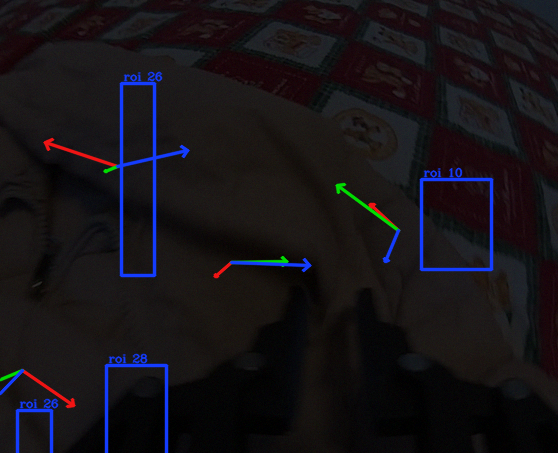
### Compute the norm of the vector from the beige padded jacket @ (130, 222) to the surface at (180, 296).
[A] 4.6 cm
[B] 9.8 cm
A

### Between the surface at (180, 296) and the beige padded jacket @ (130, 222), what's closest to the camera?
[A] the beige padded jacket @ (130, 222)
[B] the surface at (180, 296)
B

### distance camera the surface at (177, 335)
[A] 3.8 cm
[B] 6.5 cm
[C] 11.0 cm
C

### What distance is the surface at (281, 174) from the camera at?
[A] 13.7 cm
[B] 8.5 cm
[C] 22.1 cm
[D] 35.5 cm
A

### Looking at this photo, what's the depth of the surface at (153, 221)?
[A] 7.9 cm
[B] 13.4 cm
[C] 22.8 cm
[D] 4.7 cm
B

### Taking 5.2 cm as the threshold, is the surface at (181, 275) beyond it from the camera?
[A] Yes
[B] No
A

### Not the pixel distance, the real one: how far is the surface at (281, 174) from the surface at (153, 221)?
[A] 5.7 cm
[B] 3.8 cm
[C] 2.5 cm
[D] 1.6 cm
A

